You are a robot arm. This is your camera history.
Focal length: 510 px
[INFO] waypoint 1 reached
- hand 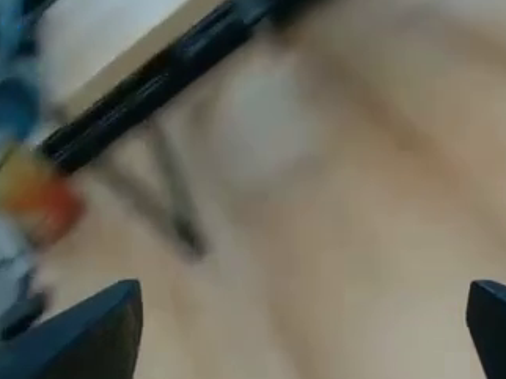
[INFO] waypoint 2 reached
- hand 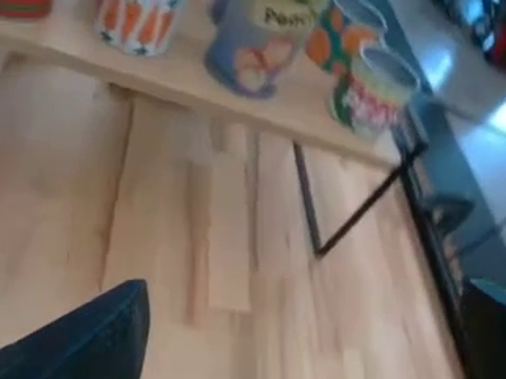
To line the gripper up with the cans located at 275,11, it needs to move 0.4 centimetres to the left.
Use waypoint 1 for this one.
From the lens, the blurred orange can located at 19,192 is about 44.5 centimetres away.
